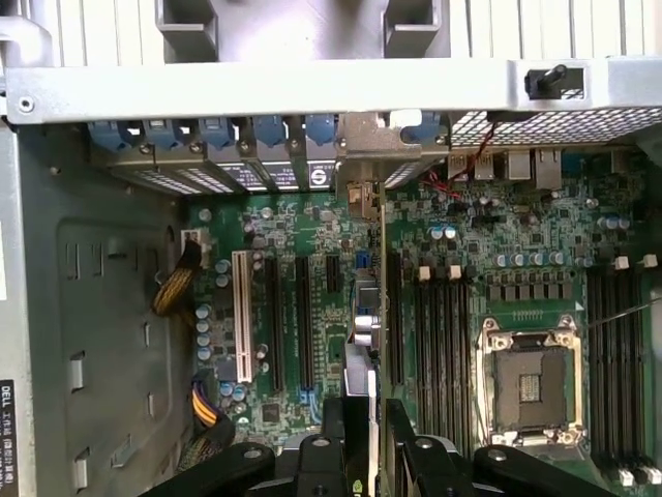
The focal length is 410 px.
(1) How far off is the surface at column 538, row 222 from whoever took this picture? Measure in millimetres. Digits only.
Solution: 283
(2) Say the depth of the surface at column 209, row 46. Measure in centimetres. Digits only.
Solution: 27.3
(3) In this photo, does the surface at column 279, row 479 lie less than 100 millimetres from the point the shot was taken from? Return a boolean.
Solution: true
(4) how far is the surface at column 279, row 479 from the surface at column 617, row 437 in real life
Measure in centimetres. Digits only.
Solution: 30.7
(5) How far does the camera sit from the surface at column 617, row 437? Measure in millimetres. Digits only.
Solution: 288
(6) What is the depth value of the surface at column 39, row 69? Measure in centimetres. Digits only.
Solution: 12.3
